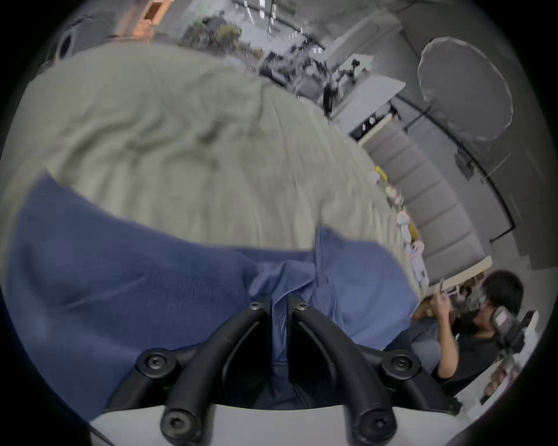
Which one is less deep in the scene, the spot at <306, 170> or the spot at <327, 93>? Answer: the spot at <306, 170>
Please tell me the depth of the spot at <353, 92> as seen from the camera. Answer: about 259 centimeters
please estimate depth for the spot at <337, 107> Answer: about 292 centimeters
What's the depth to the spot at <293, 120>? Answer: about 40 centimeters
